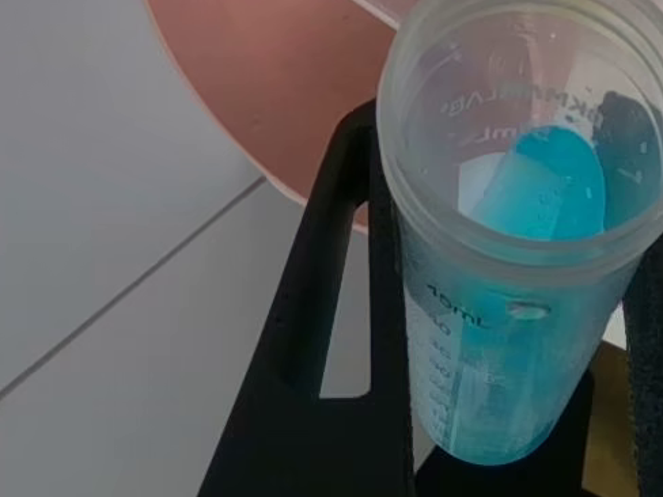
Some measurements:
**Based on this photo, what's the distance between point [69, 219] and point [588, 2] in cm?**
Around 32.1 centimeters, point to point.

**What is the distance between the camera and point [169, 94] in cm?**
I'd say 40.0 centimeters.

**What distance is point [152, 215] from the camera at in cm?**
About 42.2 centimeters.

